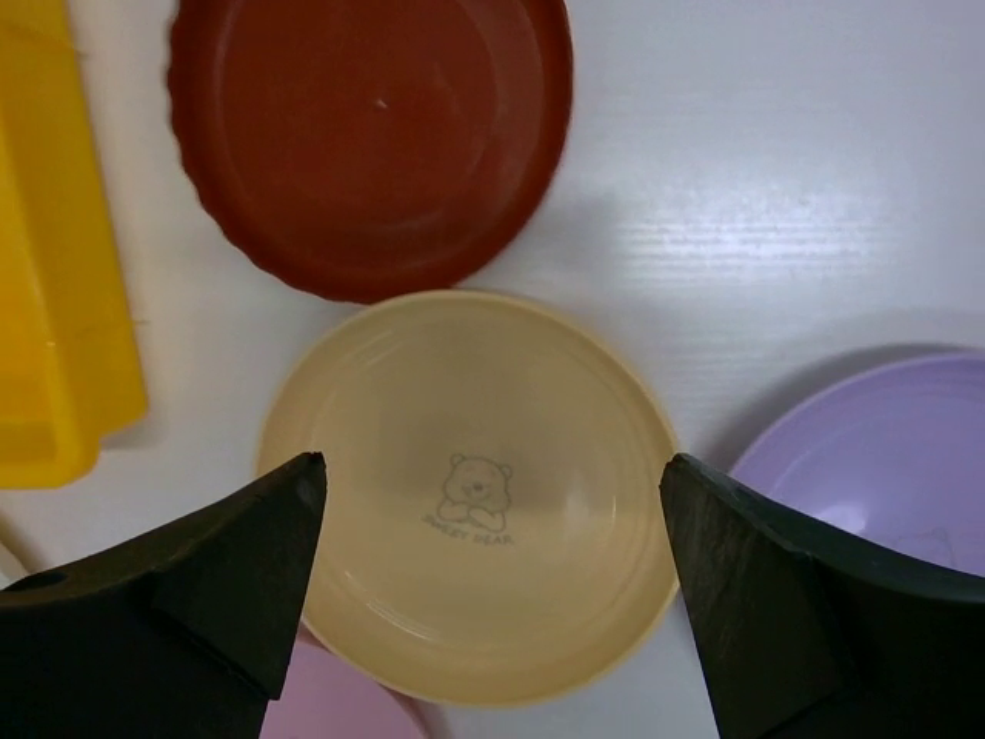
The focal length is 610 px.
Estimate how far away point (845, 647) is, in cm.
7.1
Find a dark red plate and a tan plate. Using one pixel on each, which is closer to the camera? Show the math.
Dark red plate: at (371, 142), depth ≈ 26.3 cm
Tan plate: at (494, 565), depth ≈ 29.5 cm
Depths: 26.3 < 29.5
Answer: dark red plate
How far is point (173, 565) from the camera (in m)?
0.080
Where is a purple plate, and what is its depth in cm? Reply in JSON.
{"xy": [878, 458], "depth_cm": 26.0}
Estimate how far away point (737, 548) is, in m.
0.102
